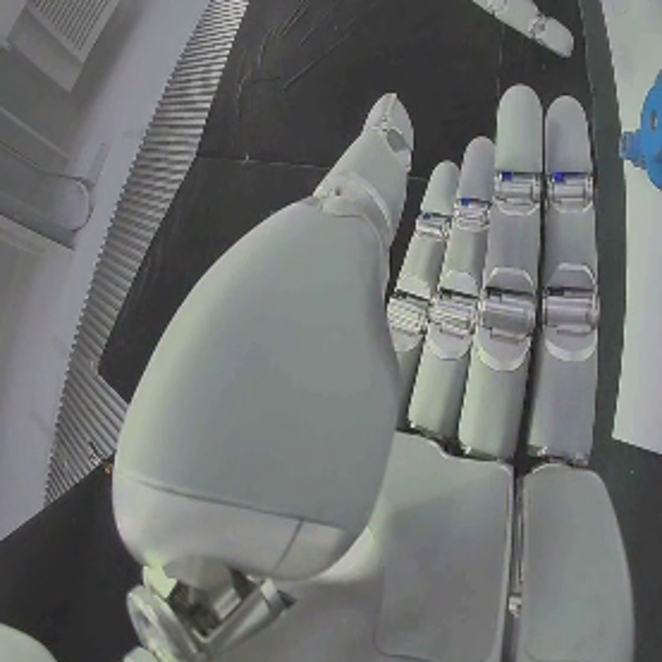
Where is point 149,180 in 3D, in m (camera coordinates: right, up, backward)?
(-0.847, 0.518, -1.299)

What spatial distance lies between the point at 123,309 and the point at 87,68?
4.785ft

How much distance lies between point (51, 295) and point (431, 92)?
2.050 metres

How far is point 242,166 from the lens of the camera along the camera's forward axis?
0.982 m

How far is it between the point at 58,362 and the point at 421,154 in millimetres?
1912

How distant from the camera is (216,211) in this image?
3.298 feet

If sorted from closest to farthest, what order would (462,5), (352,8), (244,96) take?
(462,5) < (352,8) < (244,96)

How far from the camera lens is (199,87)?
4.049ft

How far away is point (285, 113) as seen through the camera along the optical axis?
928 millimetres

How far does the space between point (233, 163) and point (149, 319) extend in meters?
0.522

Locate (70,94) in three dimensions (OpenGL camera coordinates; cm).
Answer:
(-166.7, 107.4, -142.7)

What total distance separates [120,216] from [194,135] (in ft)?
1.815

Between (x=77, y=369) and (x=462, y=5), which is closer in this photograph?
(x=462, y=5)

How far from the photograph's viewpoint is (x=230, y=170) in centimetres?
100.6

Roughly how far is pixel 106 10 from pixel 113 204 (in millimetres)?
1105

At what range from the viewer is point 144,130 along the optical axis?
4.687 ft

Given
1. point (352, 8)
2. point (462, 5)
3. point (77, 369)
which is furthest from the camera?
point (77, 369)

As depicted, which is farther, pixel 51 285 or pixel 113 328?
pixel 51 285

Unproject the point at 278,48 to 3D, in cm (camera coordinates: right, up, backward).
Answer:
(-20.3, 81.3, -98.9)

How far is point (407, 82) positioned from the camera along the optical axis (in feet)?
2.435

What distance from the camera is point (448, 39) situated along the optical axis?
69.7 centimetres

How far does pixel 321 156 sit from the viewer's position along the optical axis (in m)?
0.844

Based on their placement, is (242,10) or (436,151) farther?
(242,10)
